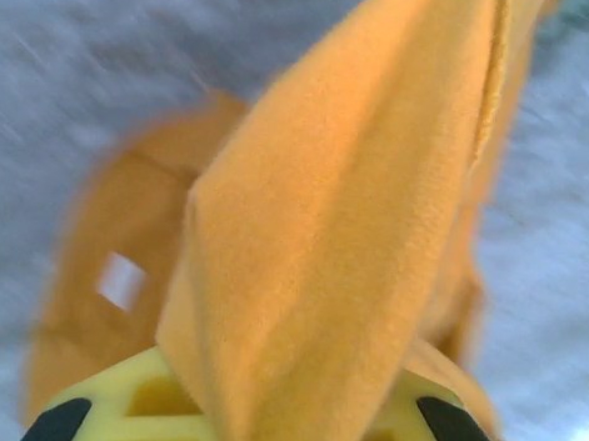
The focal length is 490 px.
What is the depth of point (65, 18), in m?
0.482
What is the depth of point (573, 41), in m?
0.434
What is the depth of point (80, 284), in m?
0.372
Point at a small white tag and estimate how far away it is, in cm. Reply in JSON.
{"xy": [121, 280], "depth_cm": 37.5}
